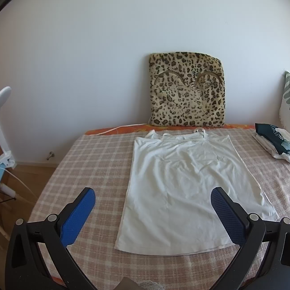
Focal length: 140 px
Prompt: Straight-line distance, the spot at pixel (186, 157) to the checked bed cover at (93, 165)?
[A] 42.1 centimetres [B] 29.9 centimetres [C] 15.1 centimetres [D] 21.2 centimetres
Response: B

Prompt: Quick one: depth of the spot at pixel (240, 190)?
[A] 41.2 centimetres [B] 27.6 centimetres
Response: B

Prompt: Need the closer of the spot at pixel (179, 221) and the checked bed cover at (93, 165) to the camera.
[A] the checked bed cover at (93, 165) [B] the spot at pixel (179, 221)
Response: B

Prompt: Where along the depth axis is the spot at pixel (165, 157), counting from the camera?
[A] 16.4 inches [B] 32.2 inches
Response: A

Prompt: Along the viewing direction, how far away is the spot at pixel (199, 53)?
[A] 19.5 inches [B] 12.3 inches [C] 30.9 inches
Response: A

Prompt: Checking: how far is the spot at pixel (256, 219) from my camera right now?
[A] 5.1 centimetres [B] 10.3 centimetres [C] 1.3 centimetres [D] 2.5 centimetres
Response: A

